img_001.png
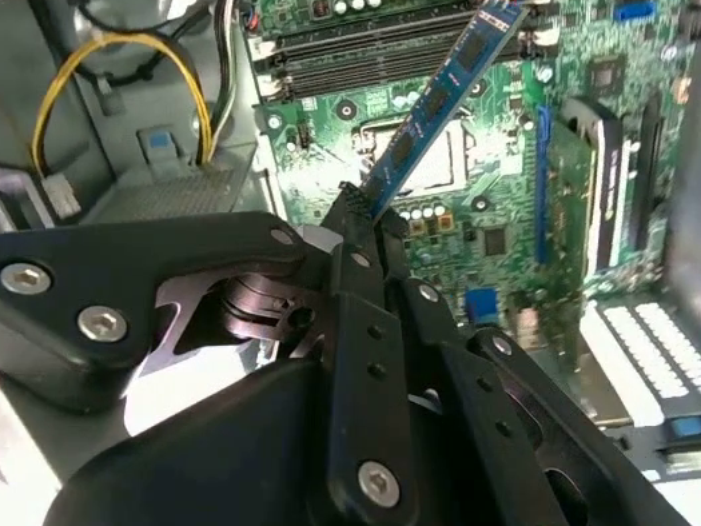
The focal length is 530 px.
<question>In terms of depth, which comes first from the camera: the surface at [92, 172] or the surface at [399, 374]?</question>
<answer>The surface at [399, 374].</answer>
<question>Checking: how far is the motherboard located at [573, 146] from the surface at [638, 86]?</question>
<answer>7.0cm.</answer>
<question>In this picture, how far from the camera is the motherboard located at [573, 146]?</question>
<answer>27.5cm.</answer>
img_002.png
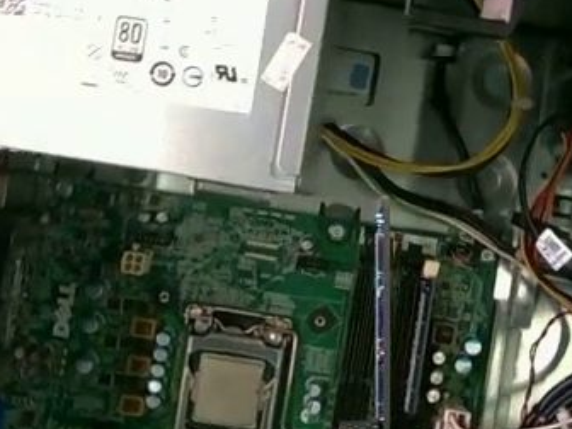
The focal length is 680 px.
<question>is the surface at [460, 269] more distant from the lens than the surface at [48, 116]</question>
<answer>Yes.</answer>
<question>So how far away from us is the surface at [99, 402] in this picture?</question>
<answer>33.1cm.</answer>
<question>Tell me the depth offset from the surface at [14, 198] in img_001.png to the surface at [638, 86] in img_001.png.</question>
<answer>11.7cm.</answer>
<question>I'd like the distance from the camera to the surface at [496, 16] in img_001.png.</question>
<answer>14.4cm.</answer>
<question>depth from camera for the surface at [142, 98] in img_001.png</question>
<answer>31.4cm.</answer>
